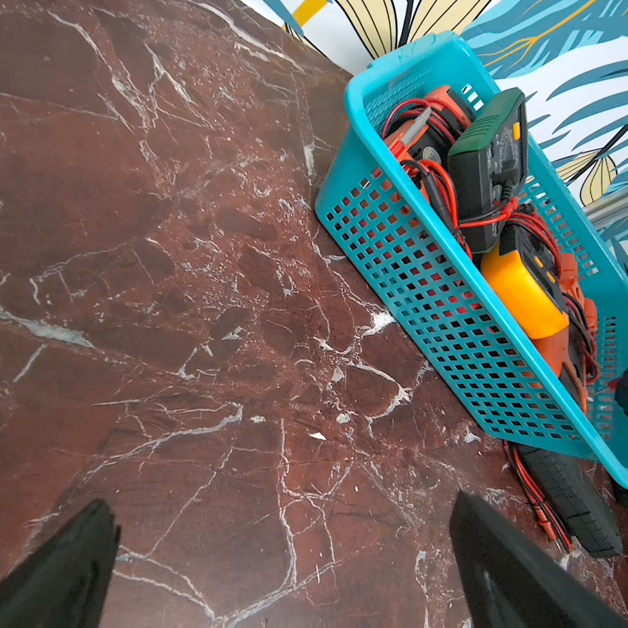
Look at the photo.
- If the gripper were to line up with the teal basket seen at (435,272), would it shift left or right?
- right
